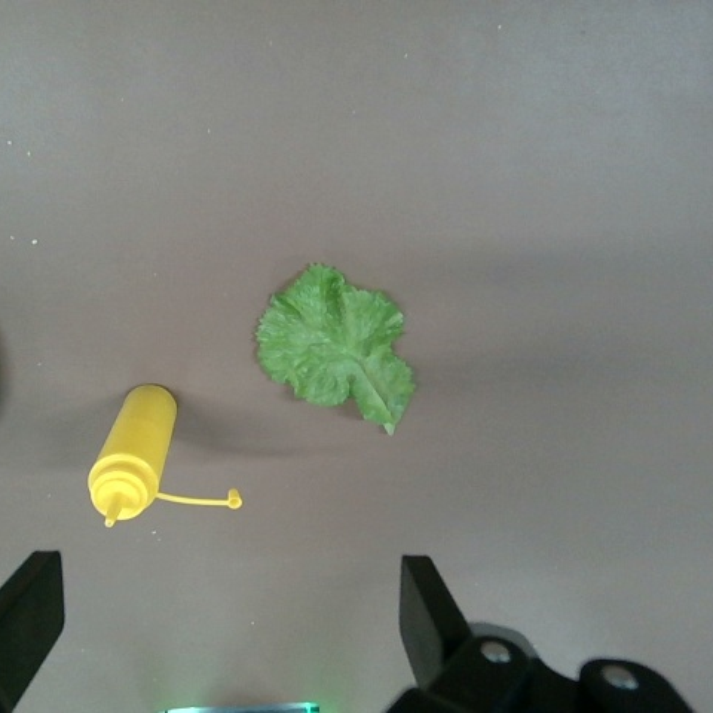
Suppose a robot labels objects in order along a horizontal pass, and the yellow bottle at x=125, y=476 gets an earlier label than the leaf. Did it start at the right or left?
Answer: Left
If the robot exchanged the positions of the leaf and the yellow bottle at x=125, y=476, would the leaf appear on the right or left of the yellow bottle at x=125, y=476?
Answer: Left
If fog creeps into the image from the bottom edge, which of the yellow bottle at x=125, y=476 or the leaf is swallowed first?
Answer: The yellow bottle
